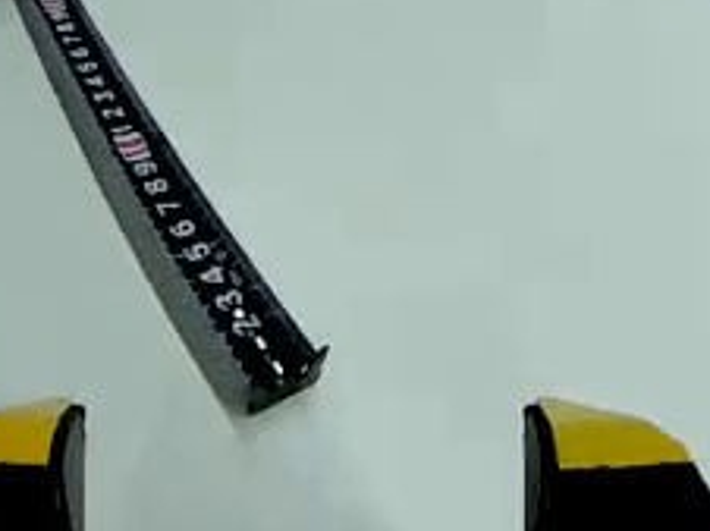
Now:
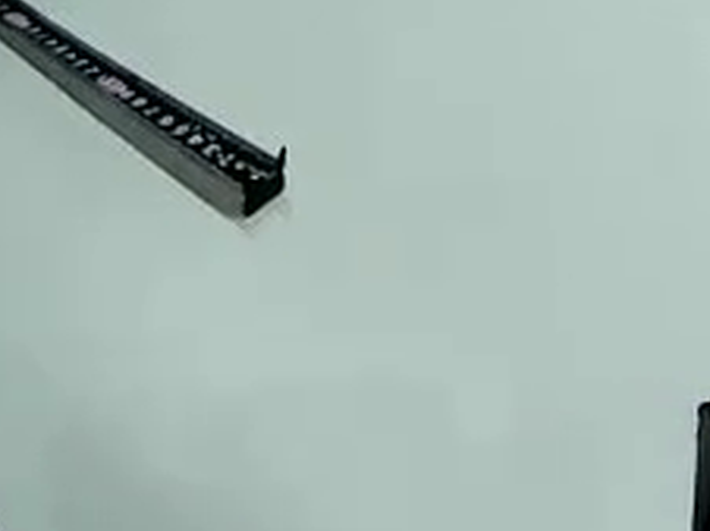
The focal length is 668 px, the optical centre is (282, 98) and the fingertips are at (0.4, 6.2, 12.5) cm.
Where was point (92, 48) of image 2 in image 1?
[125, 78]
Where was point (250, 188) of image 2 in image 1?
[264, 380]
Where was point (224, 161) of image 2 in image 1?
[241, 326]
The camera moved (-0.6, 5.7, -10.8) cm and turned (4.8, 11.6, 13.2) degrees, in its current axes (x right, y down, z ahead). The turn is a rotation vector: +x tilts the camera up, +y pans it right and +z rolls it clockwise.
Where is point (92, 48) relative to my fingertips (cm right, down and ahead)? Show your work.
In image 1: (125, 78)
Lens distortion: small
With the camera's turn undone = (125, 78) rotated by (-4.8, -11.6, -13.2) degrees = (-20, 190)
Shift in y = 190 - 48 = 142 px
Pixels from centre = 190 - 98 = 92 px
Depth = (focal length * move down - pixels from centre * move ahead) / shift = (668 * 5.7 - 92 * (-10.8)) / 142 = (3807.6 - (-993.6)) / 142 = 4801.2 / 142 = 33.8 cm
Right of the camera ≈ -9.9 cm
Down from the camera ≈ -2.6 cm
From the fingertips = (right, down, depth) - fingertips = (-9.9, -2.6, 33.8) - (0.4, 6.2, 12.5) = (-10.3, -8.8, 21.3) cm
If I closed now, would that point be between the fingertips? no
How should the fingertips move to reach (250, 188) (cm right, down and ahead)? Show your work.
In image 1: (264, 380)
Lens distortion: large, but it mostly cancels out here
With the camera's turn undone = (264, 380) rotated by (-4.8, -11.6, -13.2) degrees = (200, 466)
Shift in y = 466 - 188 = 278 px
Pixels from centre = 466 - 98 = 368 px
Depth = (focal length * move down - pixels from centre * move ahead) / shift = (668 * 5.7 - 368 * (-10.8)) / 278 = (3807.6 - (-3974.4)) / 278 = 7782 / 278 = 28.0 cm
Right of the camera = (x - centre x) * depth / focal length = (250 - 282) * 28.0 / 668 = -1.3 cm
Down from the camera = (y - centre y) * depth / focal length = (188 - 98) * 28.0 / 668 = 3.8 cm
From the fingertips = (right, down, depth) - fingertips = (-1.3, 3.8, 28.0) - (0.4, 6.2, 12.5) = (-1.7, -2.4, 15.5) cm
If I closed now, would that point be between the fingertips? no
